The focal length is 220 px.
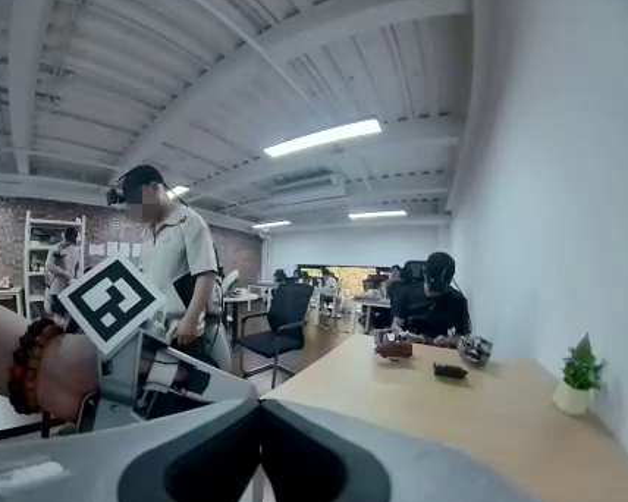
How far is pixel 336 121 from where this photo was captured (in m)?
2.795

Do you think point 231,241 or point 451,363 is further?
point 231,241

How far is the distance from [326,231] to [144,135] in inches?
165.42

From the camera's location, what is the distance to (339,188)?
427.3 centimetres

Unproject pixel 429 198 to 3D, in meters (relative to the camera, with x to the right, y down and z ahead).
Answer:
(2.757, -1.273, 5.287)

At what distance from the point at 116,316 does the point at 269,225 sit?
5.468 metres

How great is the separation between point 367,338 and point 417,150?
3.346 m

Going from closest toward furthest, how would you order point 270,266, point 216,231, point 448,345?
point 448,345
point 216,231
point 270,266

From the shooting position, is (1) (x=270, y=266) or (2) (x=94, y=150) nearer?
(2) (x=94, y=150)

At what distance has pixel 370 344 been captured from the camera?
1.067m

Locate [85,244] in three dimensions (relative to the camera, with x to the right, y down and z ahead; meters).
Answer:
(-4.330, -0.327, 2.926)

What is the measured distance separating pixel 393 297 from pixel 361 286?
3.631 metres

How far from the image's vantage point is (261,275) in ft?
19.359

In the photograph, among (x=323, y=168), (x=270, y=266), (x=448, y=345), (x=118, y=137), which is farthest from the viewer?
(x=270, y=266)

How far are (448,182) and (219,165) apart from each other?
4214 millimetres

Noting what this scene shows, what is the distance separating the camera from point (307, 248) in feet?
18.347

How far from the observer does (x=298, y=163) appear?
130.48 inches

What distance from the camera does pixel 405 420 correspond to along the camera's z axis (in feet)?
1.479

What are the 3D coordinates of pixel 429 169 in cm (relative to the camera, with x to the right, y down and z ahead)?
(214.8, -152.2, 404.8)

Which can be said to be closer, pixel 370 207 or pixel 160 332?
pixel 160 332

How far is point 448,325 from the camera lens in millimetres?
1341

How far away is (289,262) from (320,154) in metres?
3.100

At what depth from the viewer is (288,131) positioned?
301.1 cm
